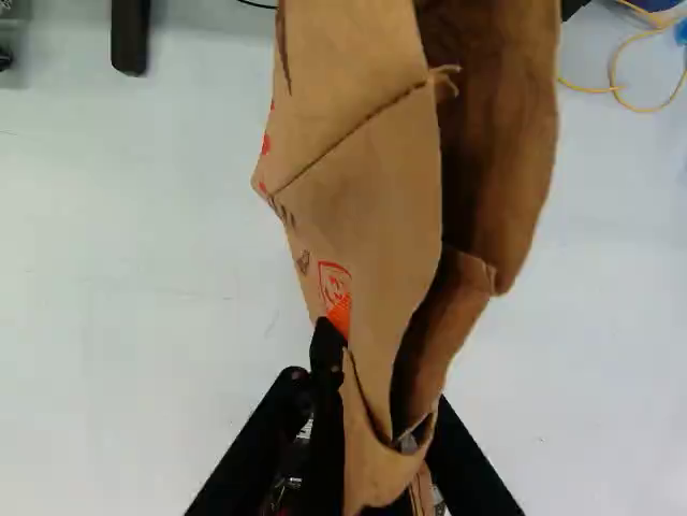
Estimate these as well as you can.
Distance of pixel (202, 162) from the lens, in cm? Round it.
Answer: 62 cm
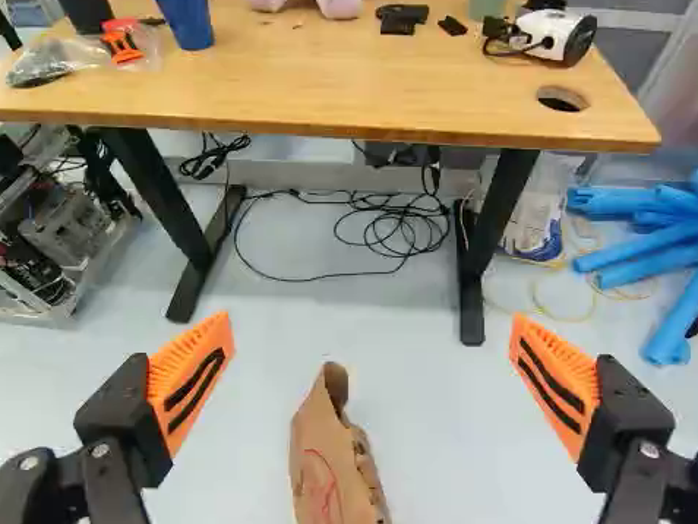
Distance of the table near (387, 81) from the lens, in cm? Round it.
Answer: 55 cm
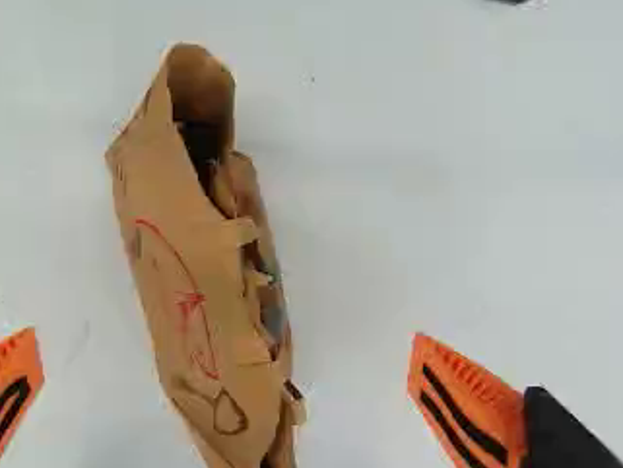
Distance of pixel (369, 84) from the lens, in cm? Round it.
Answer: 65 cm
